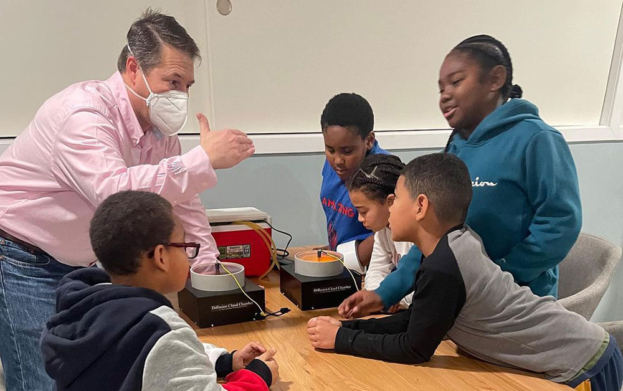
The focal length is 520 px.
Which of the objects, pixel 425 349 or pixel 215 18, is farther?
pixel 215 18

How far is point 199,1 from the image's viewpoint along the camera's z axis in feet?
7.21

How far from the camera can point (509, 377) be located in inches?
44.2

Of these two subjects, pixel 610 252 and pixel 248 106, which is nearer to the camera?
pixel 610 252

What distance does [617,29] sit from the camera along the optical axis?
283cm

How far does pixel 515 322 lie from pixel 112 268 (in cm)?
85

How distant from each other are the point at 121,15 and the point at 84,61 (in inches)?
9.6

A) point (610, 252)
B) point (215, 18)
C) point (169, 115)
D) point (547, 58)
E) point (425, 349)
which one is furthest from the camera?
point (547, 58)

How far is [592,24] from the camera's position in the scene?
2787mm

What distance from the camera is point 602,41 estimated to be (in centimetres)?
282

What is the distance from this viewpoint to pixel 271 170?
2396 millimetres

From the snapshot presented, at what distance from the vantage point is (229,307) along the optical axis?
4.43 feet

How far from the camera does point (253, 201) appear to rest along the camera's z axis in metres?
2.40

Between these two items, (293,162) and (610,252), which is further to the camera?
(293,162)

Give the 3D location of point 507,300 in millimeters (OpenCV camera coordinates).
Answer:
(435, 233, 1154)

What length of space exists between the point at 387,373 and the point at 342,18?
1.76 metres

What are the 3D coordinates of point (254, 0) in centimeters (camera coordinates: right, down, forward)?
(-25, -85, 225)

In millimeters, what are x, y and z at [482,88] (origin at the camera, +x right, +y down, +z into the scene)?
(463, -291, 1408)

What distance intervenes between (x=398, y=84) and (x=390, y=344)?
1659 mm

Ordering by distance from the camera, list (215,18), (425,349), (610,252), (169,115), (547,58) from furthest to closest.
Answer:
1. (547,58)
2. (215,18)
3. (610,252)
4. (169,115)
5. (425,349)

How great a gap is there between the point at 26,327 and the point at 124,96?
2.18 ft

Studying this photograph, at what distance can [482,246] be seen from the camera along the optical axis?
120 cm

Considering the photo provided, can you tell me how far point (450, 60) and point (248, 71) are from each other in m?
1.10
